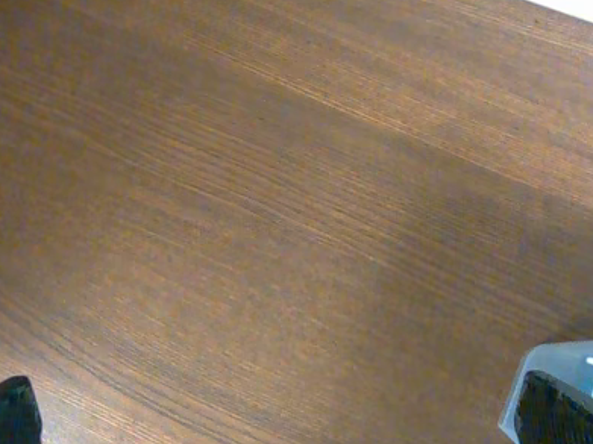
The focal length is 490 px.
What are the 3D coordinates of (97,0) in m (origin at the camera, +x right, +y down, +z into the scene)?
(-0.174, -0.193, 0.424)

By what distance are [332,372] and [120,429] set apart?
0.16 meters

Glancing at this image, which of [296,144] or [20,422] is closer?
[20,422]

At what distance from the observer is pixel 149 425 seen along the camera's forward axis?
35.8 centimetres

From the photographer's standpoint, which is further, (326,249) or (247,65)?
(247,65)

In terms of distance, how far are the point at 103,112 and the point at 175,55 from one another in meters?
0.08

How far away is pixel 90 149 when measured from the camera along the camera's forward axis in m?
0.40

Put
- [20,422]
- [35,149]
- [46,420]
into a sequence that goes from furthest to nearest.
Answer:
[35,149], [46,420], [20,422]

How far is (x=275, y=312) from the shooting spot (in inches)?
14.59

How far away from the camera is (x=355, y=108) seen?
39.9 centimetres

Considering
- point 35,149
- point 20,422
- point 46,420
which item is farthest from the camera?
point 35,149

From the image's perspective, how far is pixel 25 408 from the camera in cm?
8.9

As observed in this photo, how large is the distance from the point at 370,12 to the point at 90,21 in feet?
0.79

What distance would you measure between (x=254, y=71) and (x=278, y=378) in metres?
0.24

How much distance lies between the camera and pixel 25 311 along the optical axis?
14.79 inches

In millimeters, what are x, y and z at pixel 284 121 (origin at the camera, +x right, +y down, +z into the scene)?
(-10, -80, 398)

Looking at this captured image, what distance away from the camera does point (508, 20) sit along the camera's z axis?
40.9 cm

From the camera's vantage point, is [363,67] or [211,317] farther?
[363,67]

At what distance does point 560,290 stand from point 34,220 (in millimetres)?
410

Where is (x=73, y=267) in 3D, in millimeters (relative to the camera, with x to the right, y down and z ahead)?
(-176, 36, 381)

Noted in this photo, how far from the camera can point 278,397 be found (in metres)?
0.36

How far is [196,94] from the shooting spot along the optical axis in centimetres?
40.5

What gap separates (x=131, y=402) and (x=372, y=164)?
0.26 m
